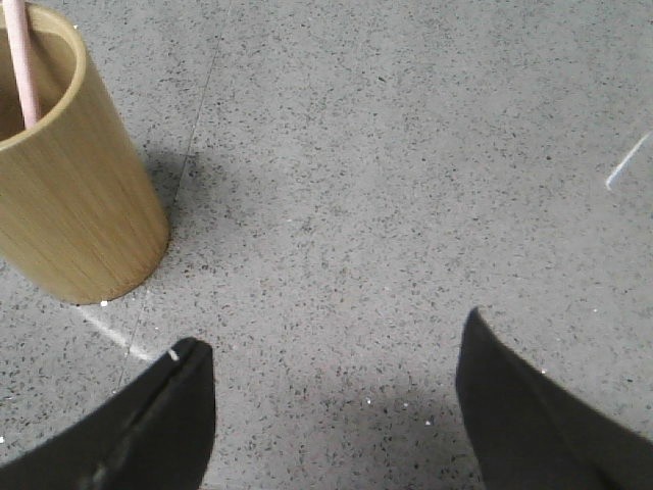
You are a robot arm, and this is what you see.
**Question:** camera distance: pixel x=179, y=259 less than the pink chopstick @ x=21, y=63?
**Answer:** No.

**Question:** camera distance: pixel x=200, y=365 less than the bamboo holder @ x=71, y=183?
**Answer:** Yes.

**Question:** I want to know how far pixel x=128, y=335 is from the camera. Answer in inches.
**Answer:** 10.7

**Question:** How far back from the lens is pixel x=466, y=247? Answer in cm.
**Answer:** 30.2

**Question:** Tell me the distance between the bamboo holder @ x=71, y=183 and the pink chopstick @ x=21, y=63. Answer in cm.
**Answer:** 5.7

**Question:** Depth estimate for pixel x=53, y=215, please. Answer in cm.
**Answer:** 20.4

